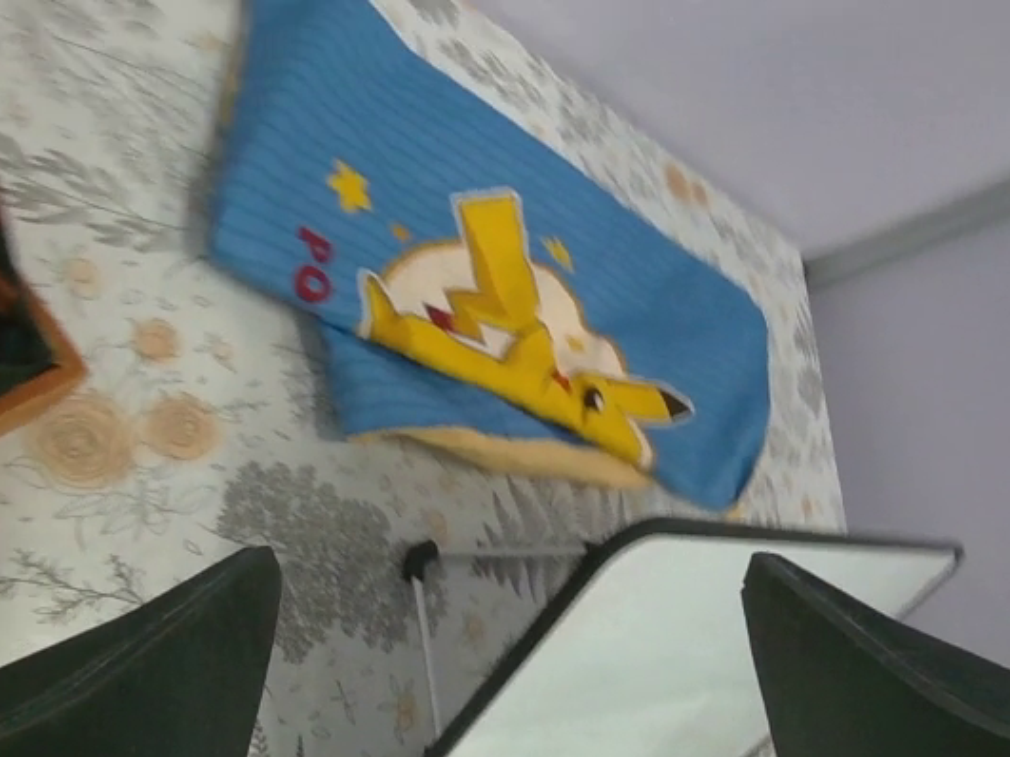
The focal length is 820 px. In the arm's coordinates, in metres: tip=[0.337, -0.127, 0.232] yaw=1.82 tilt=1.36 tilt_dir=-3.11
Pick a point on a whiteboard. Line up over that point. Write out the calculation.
Whiteboard: pixel (615, 712)
Where the gripper would land: (81, 683)
Gap right in the picture ≈ 0.176 m
Gap up in the picture ≈ -0.003 m
Picture right, in the arm's axes = (cos(yaw), sin(yaw)) = (cos(1.82), sin(1.82)) = (-0.247, 0.969)
Picture up, in the arm's axes = (-sin(yaw), cos(yaw)) = (-0.969, -0.247)
Move = gap right × picture right + gap up × picture up = 0.176 × (-0.247, 0.969) + (-0.003) × (-0.969, -0.247) = (-0.041, 0.171) m
Target = tip + move = (0.337, -0.127) + (-0.041, 0.171) = (0.296, 0.044) m
Distance to move = √((-0.041)² + 0.171²) = 0.176 m
Lined up already (within 0.02 m)? 0.176 ≥ 0.02, so no
